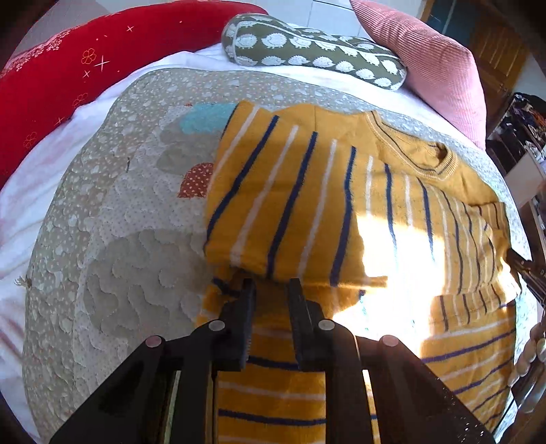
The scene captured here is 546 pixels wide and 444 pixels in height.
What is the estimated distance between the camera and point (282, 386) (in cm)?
10.0

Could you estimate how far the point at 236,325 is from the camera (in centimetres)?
7.9

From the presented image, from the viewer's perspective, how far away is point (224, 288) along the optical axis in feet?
0.397

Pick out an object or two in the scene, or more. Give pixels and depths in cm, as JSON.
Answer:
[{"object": "sweater", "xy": [307, 205], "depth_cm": 13.4}]

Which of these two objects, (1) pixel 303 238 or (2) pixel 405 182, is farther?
(2) pixel 405 182

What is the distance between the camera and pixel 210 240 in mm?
119

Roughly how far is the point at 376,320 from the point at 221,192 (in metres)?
0.137

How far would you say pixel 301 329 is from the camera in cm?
7.6

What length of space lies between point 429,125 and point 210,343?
489 millimetres

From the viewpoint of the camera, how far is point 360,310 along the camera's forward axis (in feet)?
0.403

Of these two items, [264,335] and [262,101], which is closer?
[264,335]

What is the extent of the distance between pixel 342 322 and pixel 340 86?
14.40 inches

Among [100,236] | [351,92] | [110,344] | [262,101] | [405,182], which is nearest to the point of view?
[110,344]

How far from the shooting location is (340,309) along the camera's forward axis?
0.122 m

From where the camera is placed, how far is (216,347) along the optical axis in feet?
0.225

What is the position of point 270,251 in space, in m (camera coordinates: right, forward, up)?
(0.000, 0.118, -0.012)

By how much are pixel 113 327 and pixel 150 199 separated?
0.357 feet

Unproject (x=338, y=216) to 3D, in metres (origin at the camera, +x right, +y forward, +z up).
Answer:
(0.044, 0.134, 0.009)
